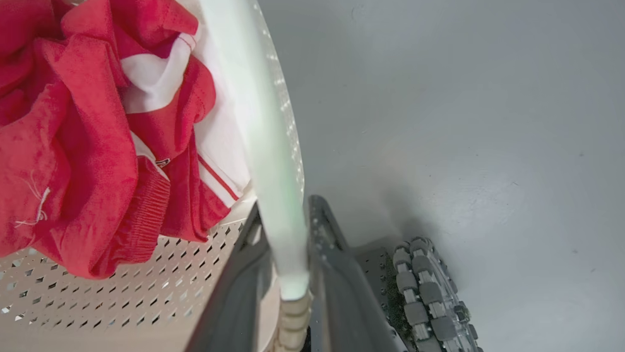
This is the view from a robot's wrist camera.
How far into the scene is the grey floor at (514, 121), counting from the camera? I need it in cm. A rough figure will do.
I'd say 38 centimetres.
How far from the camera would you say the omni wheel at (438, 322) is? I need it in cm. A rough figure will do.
About 29 centimetres.
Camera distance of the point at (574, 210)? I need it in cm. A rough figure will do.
Looks like 40 centimetres.
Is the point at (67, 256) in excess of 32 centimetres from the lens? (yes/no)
No
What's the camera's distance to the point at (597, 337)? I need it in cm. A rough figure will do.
The depth is 45 centimetres.
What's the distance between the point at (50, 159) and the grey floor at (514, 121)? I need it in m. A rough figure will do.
I'd say 0.45 metres.
